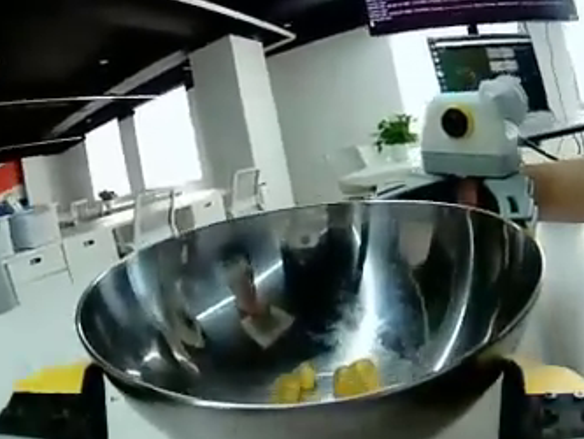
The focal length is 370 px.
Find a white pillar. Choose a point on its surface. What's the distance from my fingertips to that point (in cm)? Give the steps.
Where the fingertips would meet: at (298, 332), depth ≈ 12.4 cm
White pillar: at (232, 95), depth ≈ 411.3 cm
Forward = object depth - fingertip depth = 411.3 - 12.4 = 398.9 cm
Right of the fingertips ≈ -84.1 cm
Down from the fingertips ≈ -112.6 cm
Distance = √(forward² + right² + down²) = √(398.9² + (-84.1)² + (-112.6)²) = 422.9 cm
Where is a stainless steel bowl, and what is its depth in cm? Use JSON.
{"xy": [423, 288], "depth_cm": 18.3}
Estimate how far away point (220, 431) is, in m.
0.070
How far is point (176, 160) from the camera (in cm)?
519.9
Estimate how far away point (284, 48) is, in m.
4.816
